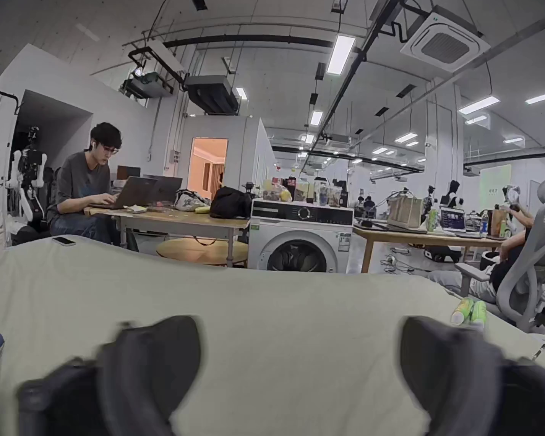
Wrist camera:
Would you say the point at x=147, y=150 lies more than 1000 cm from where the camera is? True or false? False
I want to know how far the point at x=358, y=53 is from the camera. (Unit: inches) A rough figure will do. 117
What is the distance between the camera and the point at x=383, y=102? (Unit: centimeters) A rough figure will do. 678
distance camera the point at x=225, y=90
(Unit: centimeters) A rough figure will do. 472
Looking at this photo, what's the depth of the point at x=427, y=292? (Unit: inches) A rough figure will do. 27
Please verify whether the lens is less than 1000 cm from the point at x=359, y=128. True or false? True
